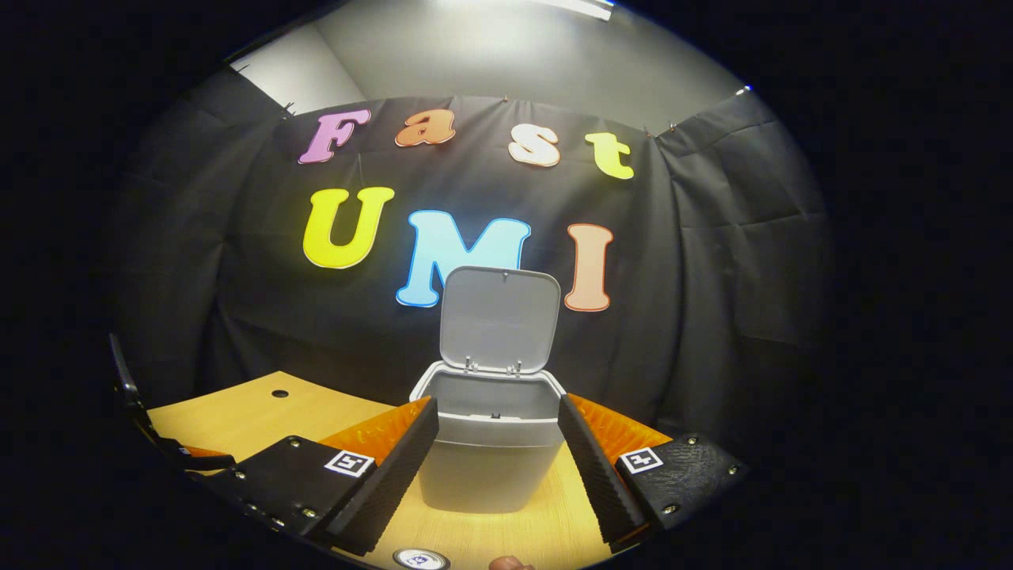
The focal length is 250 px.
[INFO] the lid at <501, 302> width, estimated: 19.4 centimetres
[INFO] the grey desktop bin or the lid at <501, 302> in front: the grey desktop bin
